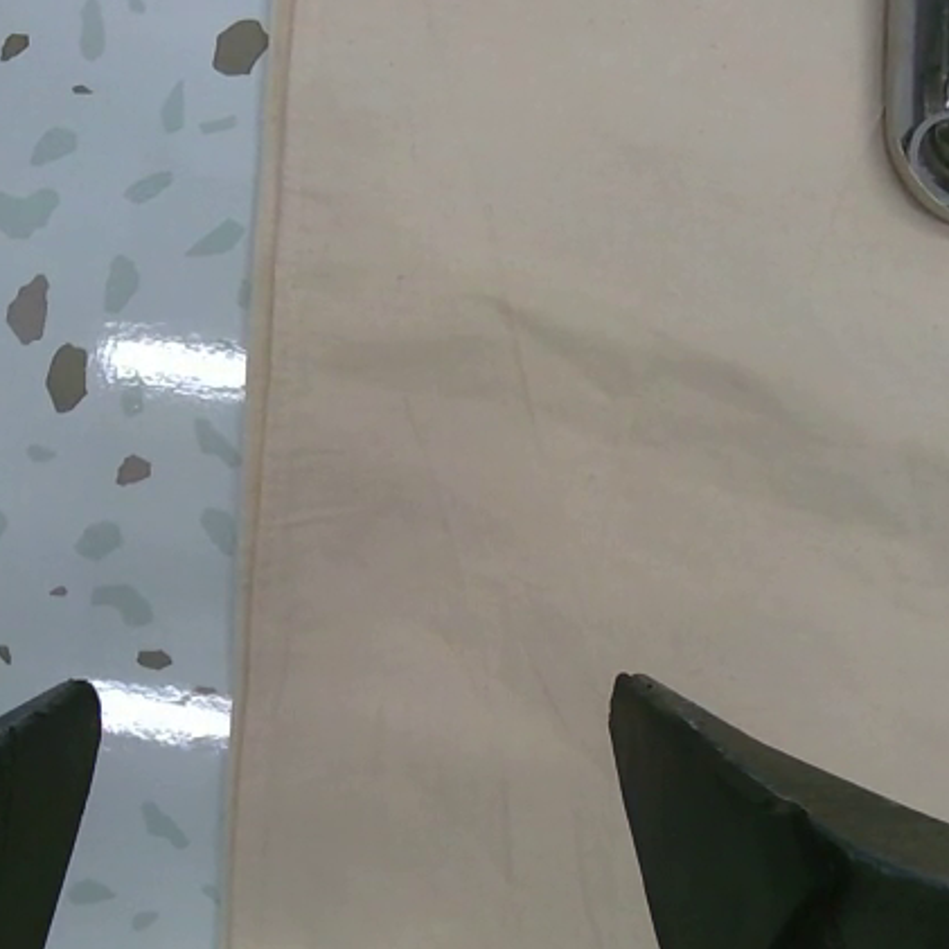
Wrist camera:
The side-to-side move that centers the gripper on the cloth near column 632, row 382 is 7.9 cm right.
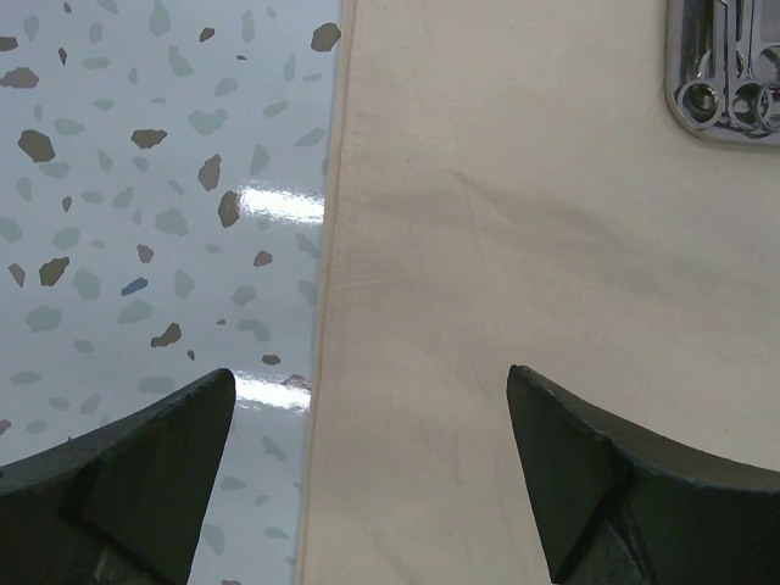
The side-to-side move that centers the gripper on the cloth near column 527, row 213 is 8.4 cm right.
